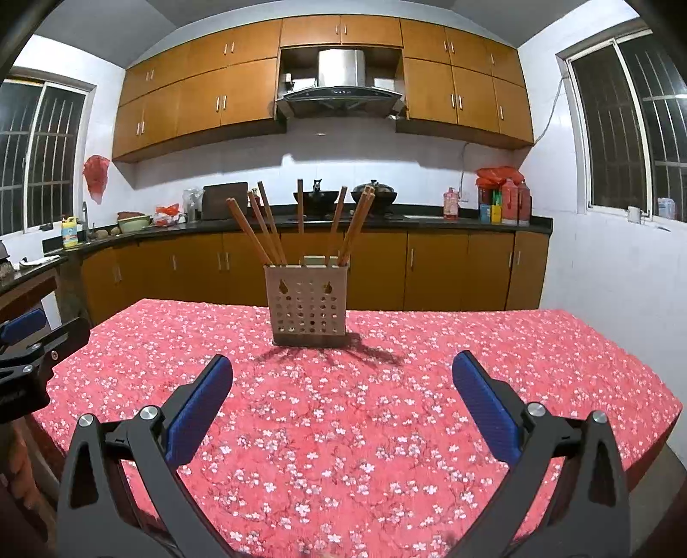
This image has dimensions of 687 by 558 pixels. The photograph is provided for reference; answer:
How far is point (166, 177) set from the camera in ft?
6.327

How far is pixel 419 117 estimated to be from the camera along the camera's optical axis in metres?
1.521

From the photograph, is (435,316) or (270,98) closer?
(435,316)

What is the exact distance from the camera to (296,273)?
401 mm

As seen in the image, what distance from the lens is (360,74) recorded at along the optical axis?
1478mm

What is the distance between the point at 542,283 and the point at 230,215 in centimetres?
254.1

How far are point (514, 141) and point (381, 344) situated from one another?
2139mm

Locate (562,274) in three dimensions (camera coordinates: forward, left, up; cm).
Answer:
(140.5, -155.8, 2.8)

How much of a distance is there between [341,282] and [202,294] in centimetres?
154.3

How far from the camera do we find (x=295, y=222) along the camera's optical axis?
1525 mm

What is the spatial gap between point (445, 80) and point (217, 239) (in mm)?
1945

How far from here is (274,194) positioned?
1.998 metres

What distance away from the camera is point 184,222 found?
6.349ft

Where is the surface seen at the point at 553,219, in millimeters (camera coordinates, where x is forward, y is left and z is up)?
(1475, -1559, 440)

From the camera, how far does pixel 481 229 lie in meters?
1.526

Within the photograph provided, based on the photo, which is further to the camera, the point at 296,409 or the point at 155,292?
the point at 155,292

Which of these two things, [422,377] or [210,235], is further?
[210,235]

